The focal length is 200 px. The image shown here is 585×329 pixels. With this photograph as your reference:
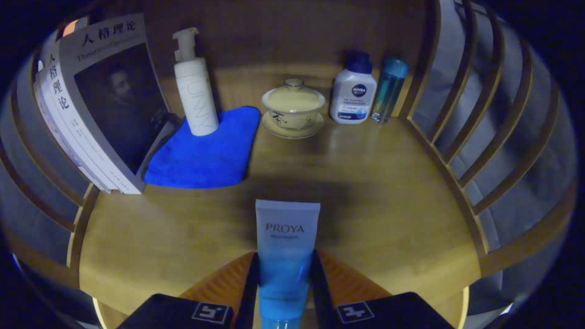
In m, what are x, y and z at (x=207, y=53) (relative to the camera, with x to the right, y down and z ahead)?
(-0.117, -0.184, 0.217)

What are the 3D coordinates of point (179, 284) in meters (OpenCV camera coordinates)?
(-0.105, 0.126, 0.126)

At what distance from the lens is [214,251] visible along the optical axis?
15.8 cm

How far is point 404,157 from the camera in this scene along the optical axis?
258 millimetres

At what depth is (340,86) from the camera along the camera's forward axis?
25.1 centimetres

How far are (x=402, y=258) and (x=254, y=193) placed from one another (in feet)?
0.580

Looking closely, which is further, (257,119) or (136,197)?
(257,119)

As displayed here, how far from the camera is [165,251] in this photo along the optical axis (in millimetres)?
150

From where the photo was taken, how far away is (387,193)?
21.1 centimetres

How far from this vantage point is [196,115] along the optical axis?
250 millimetres

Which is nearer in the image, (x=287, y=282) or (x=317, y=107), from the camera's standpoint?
(x=287, y=282)

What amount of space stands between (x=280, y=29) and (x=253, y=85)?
0.361 ft

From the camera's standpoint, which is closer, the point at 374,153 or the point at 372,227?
the point at 372,227

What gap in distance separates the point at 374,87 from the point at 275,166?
19.2cm

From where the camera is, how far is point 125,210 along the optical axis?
0.179 m

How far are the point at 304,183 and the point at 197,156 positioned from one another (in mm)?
135

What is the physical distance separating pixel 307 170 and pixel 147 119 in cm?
24.2

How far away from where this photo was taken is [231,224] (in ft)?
0.590

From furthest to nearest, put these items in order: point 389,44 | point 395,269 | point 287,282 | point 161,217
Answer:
point 389,44 → point 161,217 → point 395,269 → point 287,282

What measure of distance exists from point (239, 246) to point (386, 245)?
14.4 cm

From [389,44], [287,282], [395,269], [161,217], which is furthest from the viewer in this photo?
[389,44]

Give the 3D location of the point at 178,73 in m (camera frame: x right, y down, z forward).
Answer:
(-0.148, -0.140, 0.200)

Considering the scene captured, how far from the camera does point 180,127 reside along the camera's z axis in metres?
0.273
